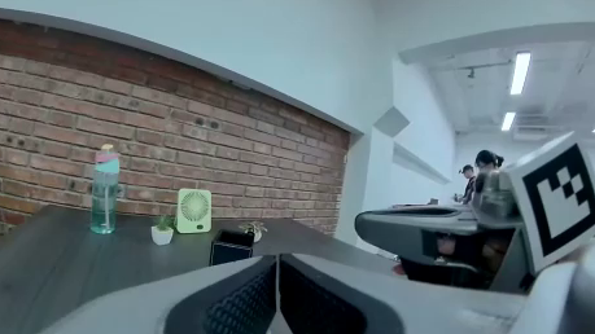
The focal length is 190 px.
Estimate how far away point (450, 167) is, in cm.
405.8
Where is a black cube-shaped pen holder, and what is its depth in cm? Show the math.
Pixel: (230, 245)
Opposite edges: (211, 247), (252, 247)
Size in the image = 252 - 211 = 41 px
Actual size ≈ 8.7 cm
Distance from the camera = focal length × actual size / size in the image = 190 × 8.7 / 41 = 40.3 cm
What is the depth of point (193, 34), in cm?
67.5
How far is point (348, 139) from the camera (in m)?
1.52
